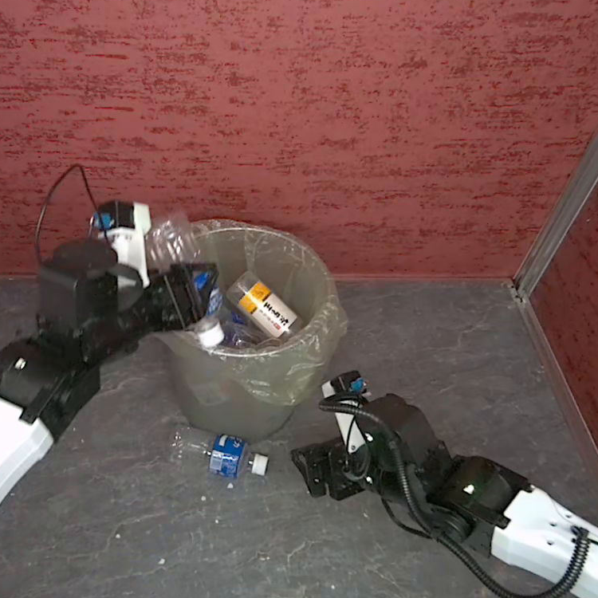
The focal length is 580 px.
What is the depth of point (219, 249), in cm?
92.3
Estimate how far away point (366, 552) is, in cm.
87.8
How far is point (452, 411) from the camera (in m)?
1.04
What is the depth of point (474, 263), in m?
1.24
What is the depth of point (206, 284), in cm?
66.7
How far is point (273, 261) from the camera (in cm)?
93.9
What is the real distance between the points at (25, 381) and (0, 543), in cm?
51.9
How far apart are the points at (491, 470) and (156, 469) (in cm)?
55.7
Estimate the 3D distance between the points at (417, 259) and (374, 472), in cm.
69.3
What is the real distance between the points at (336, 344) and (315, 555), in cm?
32.3
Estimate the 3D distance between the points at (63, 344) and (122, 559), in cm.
49.1
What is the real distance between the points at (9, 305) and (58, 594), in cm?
60.2
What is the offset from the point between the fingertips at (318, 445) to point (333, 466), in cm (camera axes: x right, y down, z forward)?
0.0, 0.4, -11.0
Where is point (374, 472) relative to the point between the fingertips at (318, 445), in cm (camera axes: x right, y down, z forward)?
4.1, 0.4, -13.9
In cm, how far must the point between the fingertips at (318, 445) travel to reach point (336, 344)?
14.9
